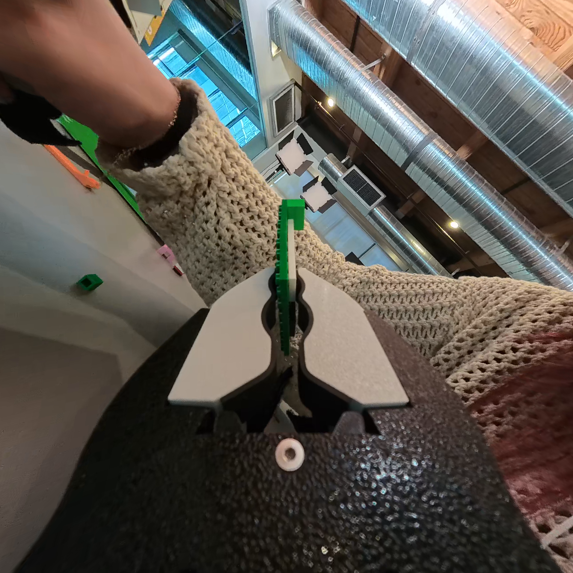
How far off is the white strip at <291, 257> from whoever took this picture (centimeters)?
Roughly 11.5 cm.

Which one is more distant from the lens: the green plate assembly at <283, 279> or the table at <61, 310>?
The table lies farther out.

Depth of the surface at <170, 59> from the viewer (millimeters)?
I'd estimate 4473 mm.

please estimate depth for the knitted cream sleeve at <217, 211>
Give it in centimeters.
I'd say 16.9 cm.

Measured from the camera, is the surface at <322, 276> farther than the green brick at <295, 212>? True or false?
true

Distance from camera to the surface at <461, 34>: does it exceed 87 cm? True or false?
true

